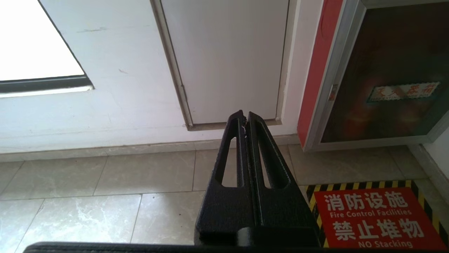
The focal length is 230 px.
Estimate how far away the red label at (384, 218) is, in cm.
111.1
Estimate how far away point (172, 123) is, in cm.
135.9
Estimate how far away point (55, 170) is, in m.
1.51
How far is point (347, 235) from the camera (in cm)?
111.1
